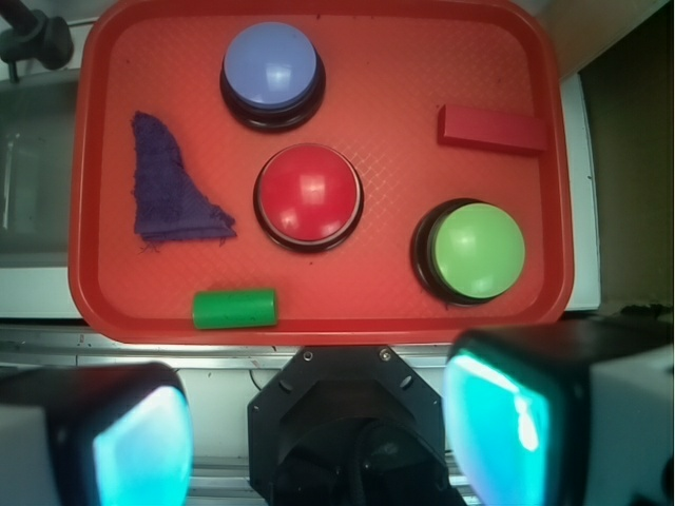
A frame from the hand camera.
Operator: For this image, determine the depth of pixel <57, 138>. Measure in centimetres. Just the number.
Robot: 28.9
Operator: Compute the norm of the vector from pixel <480, 191> to pixel <632, 163>. Measure in centimetres. Just the number.
Robot: 12.4
Operator: Could you estimate how far pixel <367, 237> is from the camera in centimetres? Just the number.
Robot: 28.4
Operator: Length of the straight line joining pixel <367, 237> and pixel <634, 131> in centimetres? Just the number.
Robot: 23.2
